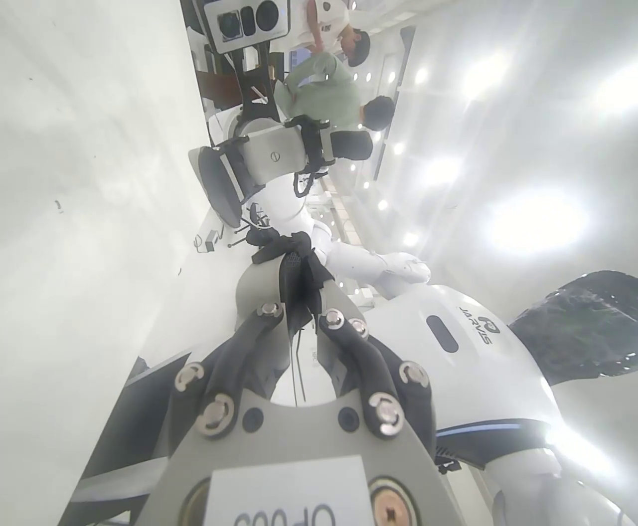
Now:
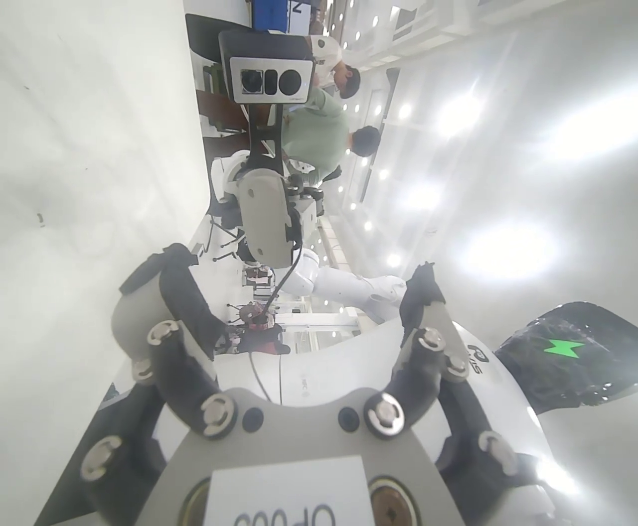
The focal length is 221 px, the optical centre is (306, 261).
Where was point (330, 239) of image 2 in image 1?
[343, 221]
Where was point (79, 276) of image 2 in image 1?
[99, 259]
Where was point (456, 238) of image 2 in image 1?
[477, 212]
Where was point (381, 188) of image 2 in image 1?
[396, 163]
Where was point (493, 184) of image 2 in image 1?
[520, 151]
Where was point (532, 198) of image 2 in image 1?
[564, 164]
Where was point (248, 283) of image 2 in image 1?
hidden
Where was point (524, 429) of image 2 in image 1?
[534, 396]
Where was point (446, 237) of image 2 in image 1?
[466, 212]
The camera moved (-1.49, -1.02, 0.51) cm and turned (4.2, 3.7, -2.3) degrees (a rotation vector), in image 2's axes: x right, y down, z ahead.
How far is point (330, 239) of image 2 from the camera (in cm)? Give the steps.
Match in image 1: (343, 221)
Lens distortion: small
Corrected for the turn = (343, 221) rotated by (-4.2, -3.7, 2.3) degrees = (329, 239)
Disparity in x = 329 - 330 = -1 px, too small to triangulate
Depth by eye: about 629.7 cm
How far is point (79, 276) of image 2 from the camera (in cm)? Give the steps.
Match in image 1: (99, 259)
Lens distortion: small
Corrected for the turn = (99, 259) rotated by (-4.2, -3.7, 2.3) degrees = (70, 266)
Disparity in y = 266 - 276 = -10 px
Pixels from centre = 266 - 261 = 5 px
Depth = (focal length * move down - pixels from centre * move ahead) / disparity = (221 * (-1.02) - 5 * 0.51) / (-10) = (-225.42 - 2.55) / (-10) = -227.97 / (-10) = 22.8 cm
